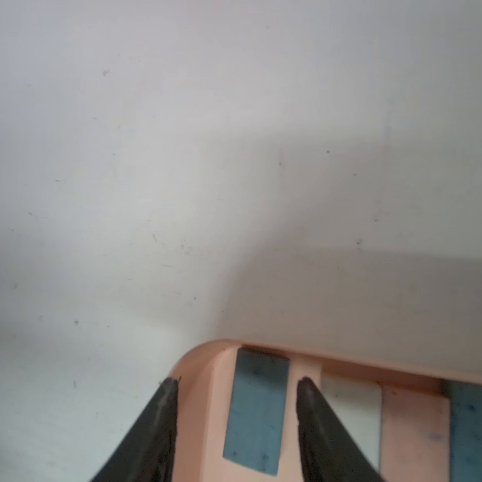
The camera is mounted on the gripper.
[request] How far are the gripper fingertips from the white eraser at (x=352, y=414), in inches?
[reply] The white eraser at (x=352, y=414) is 2.2 in away.
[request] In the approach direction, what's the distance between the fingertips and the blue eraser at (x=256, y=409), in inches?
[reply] 0.6 in.
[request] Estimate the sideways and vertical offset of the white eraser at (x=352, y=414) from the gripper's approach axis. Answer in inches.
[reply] You'd move 1.9 in right and 1.0 in down.
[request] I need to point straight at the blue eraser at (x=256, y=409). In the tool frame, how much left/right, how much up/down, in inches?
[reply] Move the gripper 0.3 in right and 1.2 in down.
